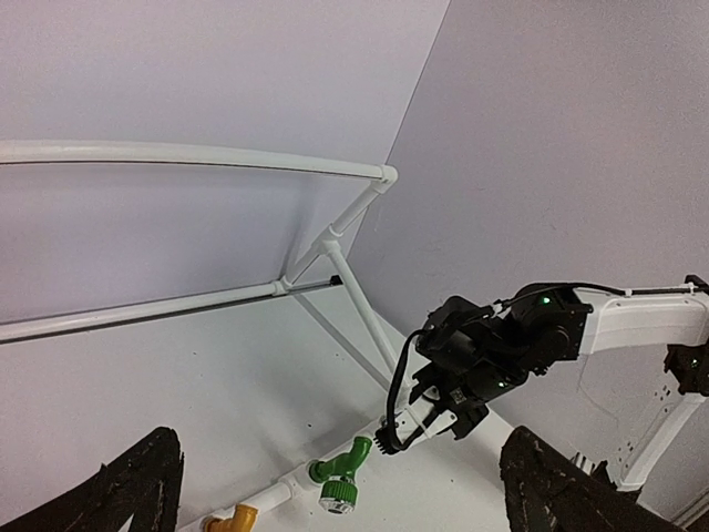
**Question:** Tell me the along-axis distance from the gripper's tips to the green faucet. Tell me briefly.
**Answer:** About 16.6 centimeters.

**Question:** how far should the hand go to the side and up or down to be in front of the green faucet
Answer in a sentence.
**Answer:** The move is 1.3 centimeters left and 27.8 centimeters down.

